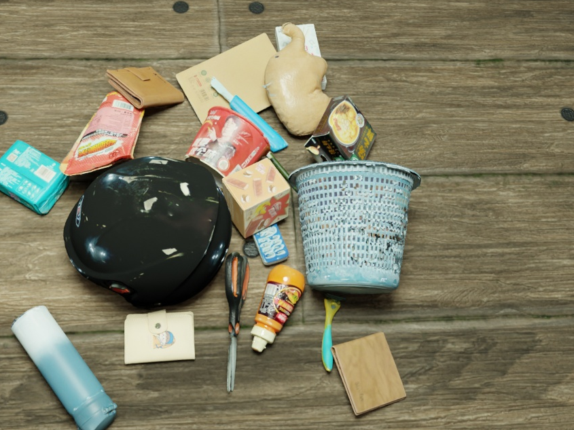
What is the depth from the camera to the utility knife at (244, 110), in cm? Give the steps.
Edges: (213, 77), (282, 149)
Actual size across the view: about 19.7 cm
Apparent size = sqrt((282 - 213)^2 + (149 - 77)^2) = 100 px
Focal length: about 620 px
Distance = focal length * actual size / apparent size = 620 * 19.7 / 100 = 122.1 cm
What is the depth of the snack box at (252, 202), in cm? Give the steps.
Edges: (229, 210), (287, 181)
Actual size across the view: about 11.5 cm
Apparent size = sqrt((287 - 229)^2 + (210 - 181)^2) = 65 px
Distance = focal length * actual size / apparent size = 620 * 11.5 / 65 = 109.7 cm
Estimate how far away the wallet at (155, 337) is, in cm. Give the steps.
Edges: (124, 338), (194, 338)
Actual size across the view: about 11.7 cm
Apparent size = 194 - 124 = 70 px
Distance = focal length * actual size / apparent size = 620 * 11.7 / 70 = 103.6 cm
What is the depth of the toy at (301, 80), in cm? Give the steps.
Edges: (291, 22), (300, 136)
Actual size across the view: about 22.2 cm
Apparent size = sqrt((300 - 291)^2 + (136 - 22)^2) = 114 px
Distance = focal length * actual size / apparent size = 620 * 22.2 / 114 = 120.7 cm
